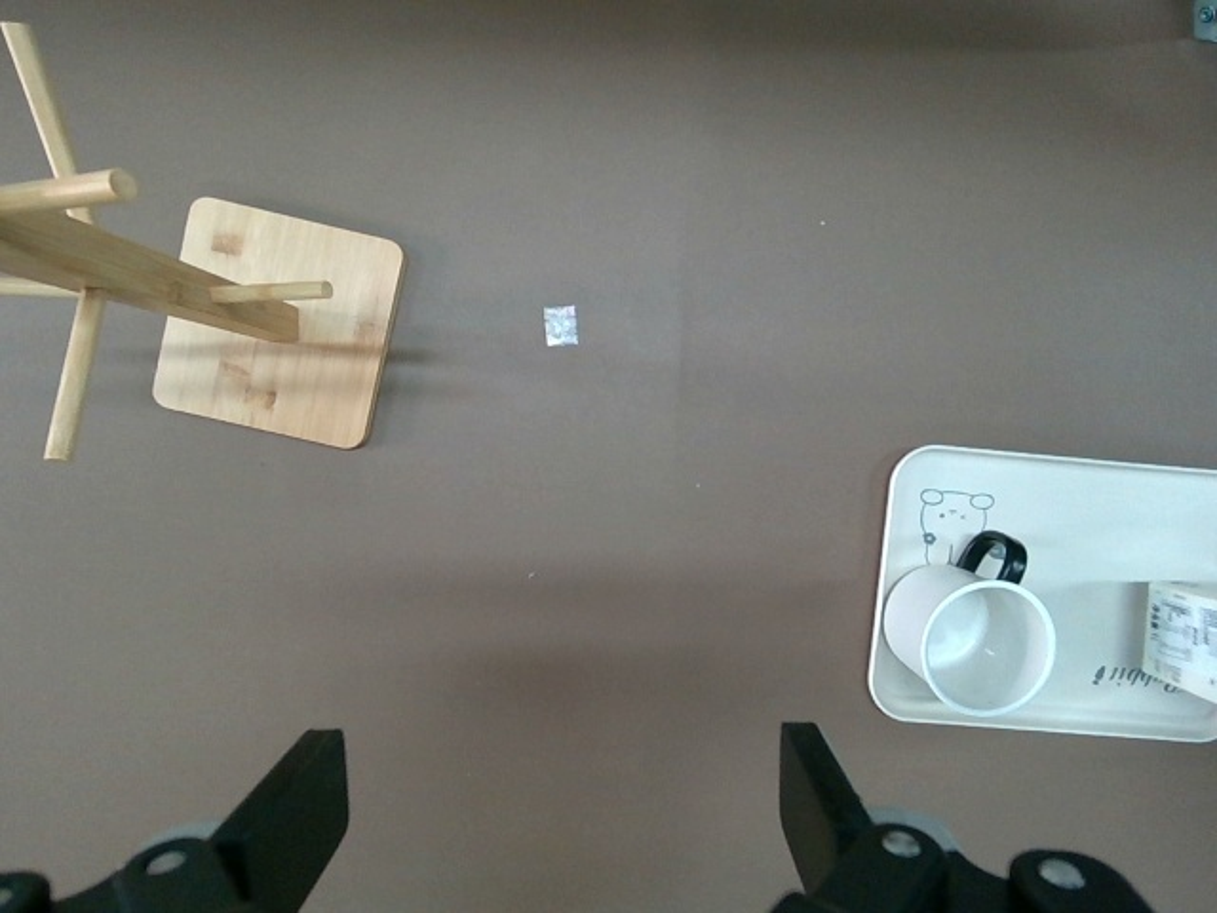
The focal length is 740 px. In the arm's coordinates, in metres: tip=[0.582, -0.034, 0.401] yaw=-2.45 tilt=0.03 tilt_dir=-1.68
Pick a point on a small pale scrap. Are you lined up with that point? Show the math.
Small pale scrap: at (560, 318)
Spot straight below the gripper: (591, 509)
Gap right in the picture ≈ -0.020 m
Gap up in the picture ≈ 0.148 m
Picture right, in the arm's axes = (cos(yaw), sin(yaw)) = (cos(-2.45), sin(-2.45)) = (-0.770, -0.638)
Picture up, in the arm's axes = (-sin(yaw), cos(yaw)) = (0.638, -0.770)
Move = gap right × picture right + gap up × picture up = -0.020 × (-0.770, -0.638) + 0.148 × (0.638, -0.770) = (0.110, -0.101) m
Target = tip + move = (0.582, -0.034) + (0.110, -0.101) = (0.692, -0.135) m
Distance to move = √(0.110² + (-0.101)²) = 0.149 m
Lined up (within 0.02 m)? 0.149 ≥ 0.02, so no
